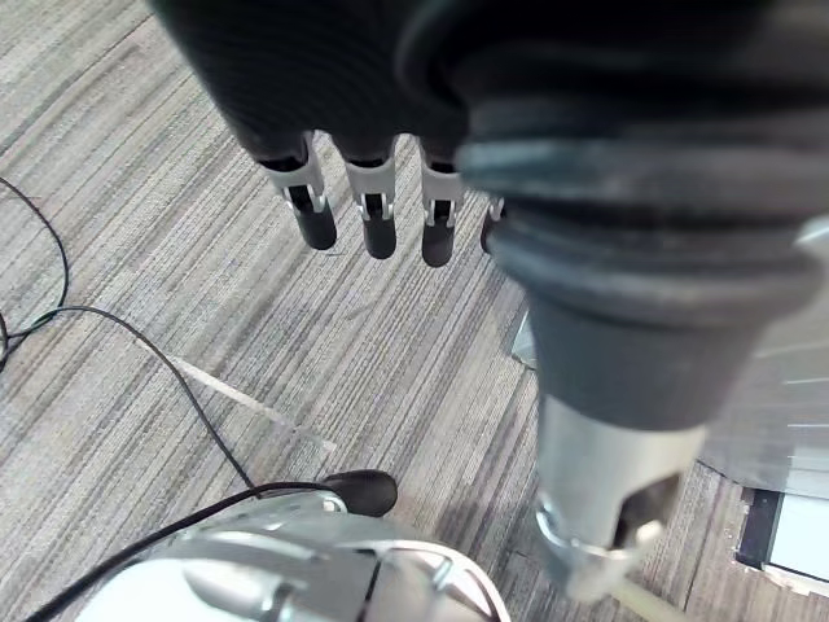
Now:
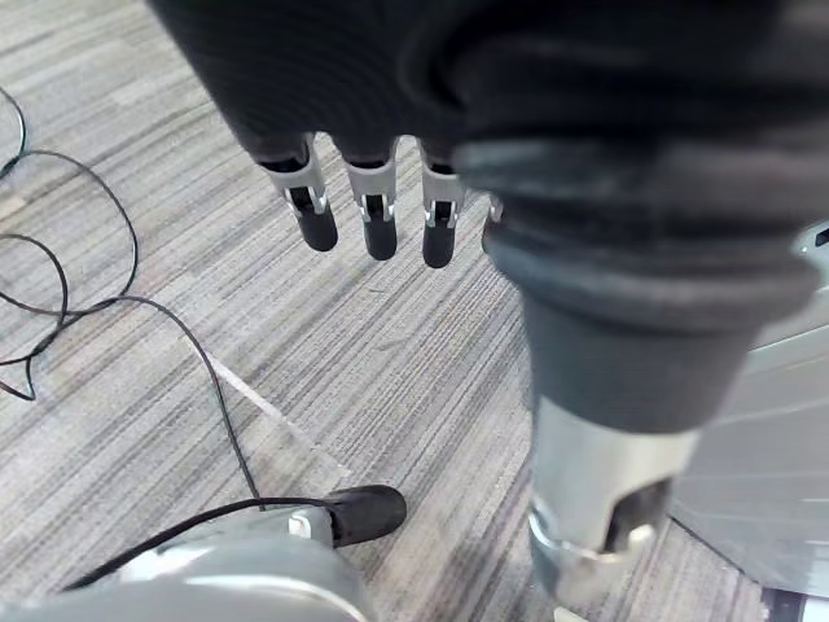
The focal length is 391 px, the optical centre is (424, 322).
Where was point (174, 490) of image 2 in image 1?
[165, 492]
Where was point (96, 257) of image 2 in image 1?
[23, 268]
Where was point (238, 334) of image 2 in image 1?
[195, 327]
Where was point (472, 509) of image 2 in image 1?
[460, 460]
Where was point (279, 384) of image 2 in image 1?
[248, 372]
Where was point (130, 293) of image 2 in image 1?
[69, 302]
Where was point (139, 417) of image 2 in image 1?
[113, 429]
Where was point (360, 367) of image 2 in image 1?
[330, 341]
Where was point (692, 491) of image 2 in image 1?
hidden
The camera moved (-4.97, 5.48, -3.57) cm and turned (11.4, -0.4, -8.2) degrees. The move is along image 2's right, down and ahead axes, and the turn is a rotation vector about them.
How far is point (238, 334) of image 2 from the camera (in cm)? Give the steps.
Same point in image 1: (195, 327)
Lens distortion: small
Without the rotation = (195, 327) rotated by (-11.4, 0.4, 8.2) degrees = (191, 372)
Disparity in x = 191 - 238 = -47 px
Pixels from centre = 191 - 424 = -233 px
Depth = (focal length * move right - pixels from centre * move ahead) / disparity = (391 * (-4.97) - (-233) * (-3.57)) / (-47) = (-1943.27 - 831.81) / (-47) = -2775.08 / (-47) = 59.0 cm
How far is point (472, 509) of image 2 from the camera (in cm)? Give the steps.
Same point in image 1: (460, 460)
Lens distortion: small
Without the rotation = (460, 460) rotated by (-11.4, 0.4, 8.2) degrees = (438, 560)
Disparity in y = 560 - 509 = 51 px
Pixels from centre = 560 - 322 = 238 px
Depth = (focal length * move down - pixels from centre * move ahead) / disparity = (391 * 5.48 - 238 * (-3.57)) / 51 = (2142.68 - (-849.66)) / 51 = 2992.34 / 51 = 58.7 cm
